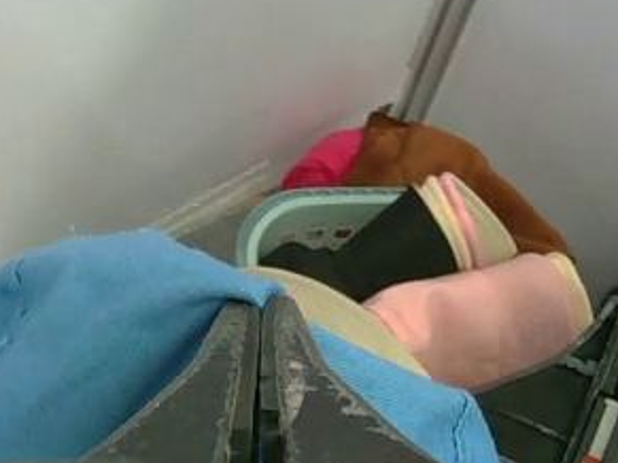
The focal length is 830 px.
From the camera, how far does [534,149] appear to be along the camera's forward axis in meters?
0.867

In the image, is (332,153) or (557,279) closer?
(557,279)

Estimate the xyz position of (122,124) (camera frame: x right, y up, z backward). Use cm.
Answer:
(-14.5, 8.3, -63.3)

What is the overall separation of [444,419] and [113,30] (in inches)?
17.66

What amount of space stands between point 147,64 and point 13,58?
11.5cm

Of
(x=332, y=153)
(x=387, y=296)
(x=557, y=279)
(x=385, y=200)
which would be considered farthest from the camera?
(x=332, y=153)

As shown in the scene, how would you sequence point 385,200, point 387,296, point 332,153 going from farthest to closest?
1. point 332,153
2. point 385,200
3. point 387,296

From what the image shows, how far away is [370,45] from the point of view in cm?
81.1

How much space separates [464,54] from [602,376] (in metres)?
0.543

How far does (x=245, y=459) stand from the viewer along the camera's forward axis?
0.084m

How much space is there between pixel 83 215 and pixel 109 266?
0.550m

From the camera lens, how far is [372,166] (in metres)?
0.755

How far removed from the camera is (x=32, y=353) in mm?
151

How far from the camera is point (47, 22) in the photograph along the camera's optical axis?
513 millimetres

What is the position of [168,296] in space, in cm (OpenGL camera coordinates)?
(-2.5, -1.1, -14.6)

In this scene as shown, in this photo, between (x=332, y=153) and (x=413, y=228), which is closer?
(x=413, y=228)

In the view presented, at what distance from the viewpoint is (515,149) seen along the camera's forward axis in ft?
2.910

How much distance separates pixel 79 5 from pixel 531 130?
19.97 inches

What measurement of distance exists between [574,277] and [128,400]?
0.444 meters

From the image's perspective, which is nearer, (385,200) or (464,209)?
(464,209)

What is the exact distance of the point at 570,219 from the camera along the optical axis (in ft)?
2.855

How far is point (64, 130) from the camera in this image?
1.950ft

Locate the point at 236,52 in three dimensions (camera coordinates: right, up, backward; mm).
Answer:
(-59, 147, -671)
